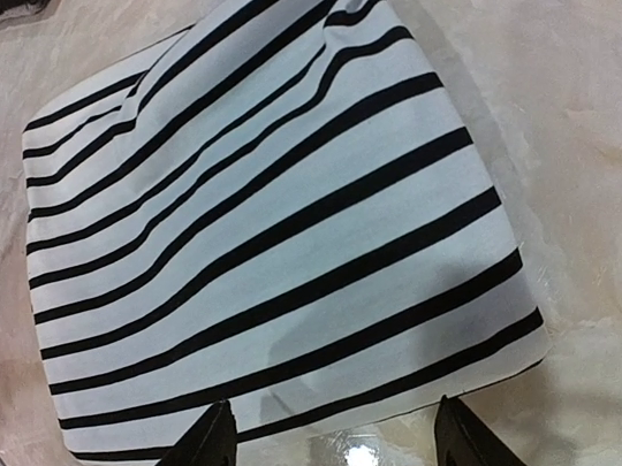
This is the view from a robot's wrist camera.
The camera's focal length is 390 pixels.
Q1. The point at (9, 306) to the point at (133, 328), how far? Measure in centimeters. No need to be exact. Return JSON.
A1. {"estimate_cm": 18}

Q2. Estimate, in the real 3D scene, the distance from the point at (92, 209) to the point at (92, 449). Measure in centimeters. No need to be exact. Return JSON.
A2. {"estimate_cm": 12}

Q3. What's the depth to the point at (92, 449)? Measure in centimeters. No need to be exact. Return JSON.
A3. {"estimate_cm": 15}

Q4. How far does the camera sit from the point at (92, 209)? Measure in centimeters. No need to be exact. Return JSON.
A4. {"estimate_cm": 18}

Q5. what depth is the point at (62, 429) at
Measure in centimeters. No need to be exact. Return JSON.
A5. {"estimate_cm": 16}

Q6. Which one's nearer, the point at (9, 306) or the point at (133, 328)? Return JSON.
A6. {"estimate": "point at (133, 328)"}

